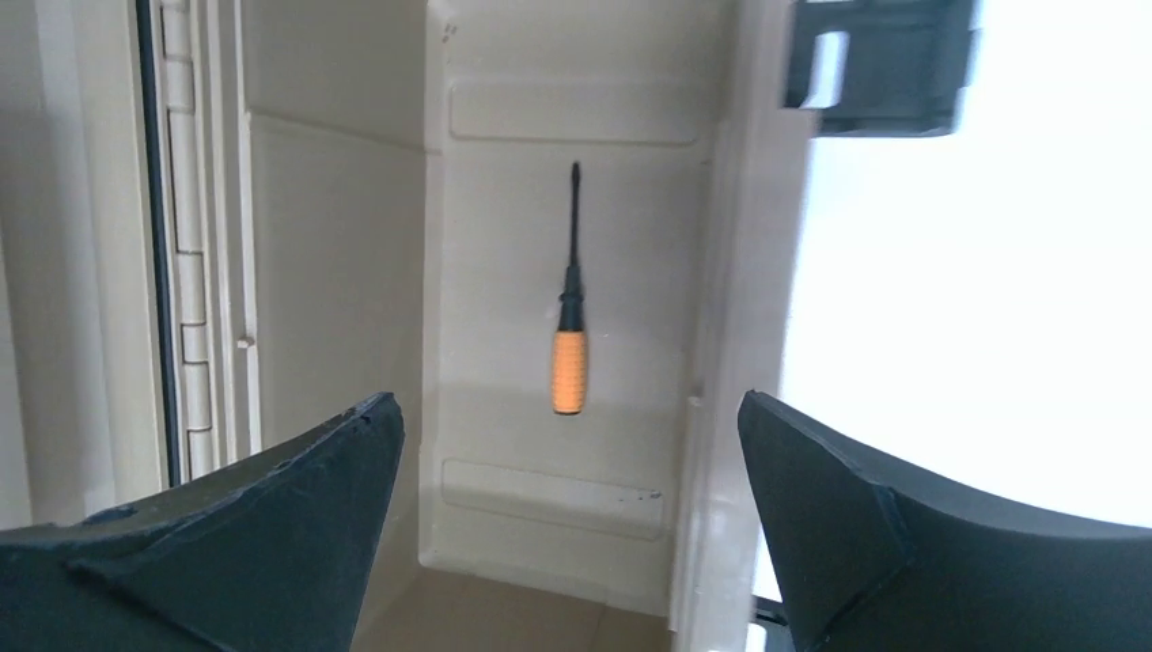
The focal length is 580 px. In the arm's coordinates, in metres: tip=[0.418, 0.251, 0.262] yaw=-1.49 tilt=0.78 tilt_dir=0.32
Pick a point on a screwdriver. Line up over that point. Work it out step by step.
Screwdriver: pixel (569, 370)
Spot straight below the gripper: (662, 312)
Gap right in the picture ≈ -0.060 m
Gap up in the picture ≈ -0.039 m
Picture right, in the arm's axes = (cos(yaw), sin(yaw)) = (cos(-1.49), sin(-1.49)) = (0.081, -0.997)
Picture up, in the arm's axes = (-sin(yaw), cos(yaw)) = (0.997, 0.081)
Move = gap right · picture right + gap up · picture up = -0.060 · (0.081, -0.997) + (-0.039) · (0.997, 0.081) = (-0.044, 0.057) m
Goal = tip + move = (0.418, 0.251) + (-0.044, 0.057) = (0.374, 0.308) m
Distance to move = √((-0.044)² + 0.057²) = 0.072 m
Lined up to begin with (within 0.02 m)? 0.072 ≥ 0.02, so no
